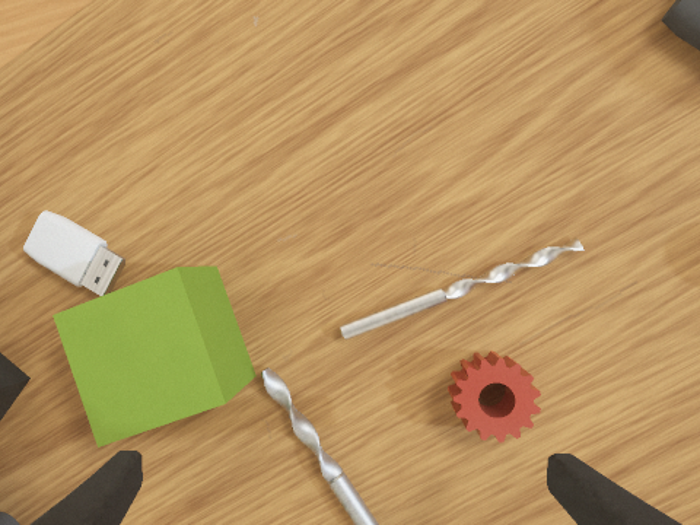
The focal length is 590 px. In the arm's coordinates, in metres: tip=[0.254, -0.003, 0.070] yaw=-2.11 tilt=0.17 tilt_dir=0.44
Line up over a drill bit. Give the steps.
Drill bit: at (324, 460)
Spot straight below the gripper: (353, 415)
Error right in the picture ≈ -0.009 m
Error up in the picture ≈ -0.012 m
Picture right, in the arm's axes = (cos(yaw), sin(yaw)) = (cos(-2.11), sin(-2.11)) = (-0.513, -0.858)
Picture up, in the arm's axes = (-sin(yaw), cos(yaw)) = (0.858, -0.513)
Move = error right × picture right + error up × picture up = -0.009 × (-0.513, -0.858) + (-0.012) × (0.858, -0.513) = (-0.006, 0.014) m
Target = tip + move = (0.254, -0.003) + (-0.006, 0.014) = (0.248, 0.011) m
Distance to move = √((-0.006)² + 0.014²) = 0.015 m
Lined up before the move (within 0.02 m)? 0.015 < 0.02, so yes
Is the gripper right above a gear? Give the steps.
Gear: at (500, 411)
Spot straight below the gripper: (353, 415)
Error right in the picture ≈ 0.041 m
Error up in the picture ≈ 0.005 m
Picture right, in the arm's axes = (cos(yaw), sin(yaw)) = (cos(-2.11), sin(-2.11)) = (-0.513, -0.858)
Picture up, in the arm's axes = (-sin(yaw), cos(yaw)) = (0.858, -0.513)
Move = error right × picture right + error up × picture up = 0.041 × (-0.513, -0.858) + 0.005 × (0.858, -0.513) = (-0.017, -0.038) m
Target = tip + move = (0.254, -0.003) + (-0.017, -0.038) = (0.237, -0.041) m
Distance to move = √((-0.017)² + (-0.038)²) = 0.042 m
Lined up (within 0.02 m)? 0.042 ≥ 0.02, so no
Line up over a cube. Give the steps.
Cube: at (155, 352)
Spot straight below the gripper: (353, 415)
Error right in the picture ≈ -0.050 m
Error up in the picture ≈ 0.024 m
Picture right, in the arm's axes = (cos(yaw), sin(yaw)) = (cos(-2.11), sin(-2.11)) = (-0.513, -0.858)
Picture up, in the arm's axes = (-sin(yaw), cos(yaw)) = (0.858, -0.513)
Move = error right × picture right + error up × picture up = -0.050 × (-0.513, -0.858) + 0.024 × (0.858, -0.513) = (0.046, 0.031) m
Target = tip + move = (0.254, -0.003) + (0.046, 0.031) = (0.300, 0.028) m
Distance to move = √(0.046² + 0.031²) = 0.055 m
Lined up before the move (within 0.02 m)? 0.055 ≥ 0.02, so no
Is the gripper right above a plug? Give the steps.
Plug: at (73, 253)
Spot straight below the gripper: (353, 415)
Error right in the picture ≈ -0.089 m
Error up in the picture ≈ 0.050 m
Picture right, in the arm's axes = (cos(yaw), sin(yaw)) = (cos(-2.11), sin(-2.11)) = (-0.513, -0.858)
Picture up, in the arm's axes = (-sin(yaw), cos(yaw)) = (0.858, -0.513)
Move = error right × picture right + error up × picture up = -0.089 × (-0.513, -0.858) + 0.050 × (0.858, -0.513) = (0.089, 0.051) m
Target = tip + move = (0.254, -0.003) + (0.089, 0.051) = (0.343, 0.048) m
Distance to move = √(0.089² + 0.051²) = 0.103 m
Lined up (within 0.02 m)? 0.103 ≥ 0.02, so no
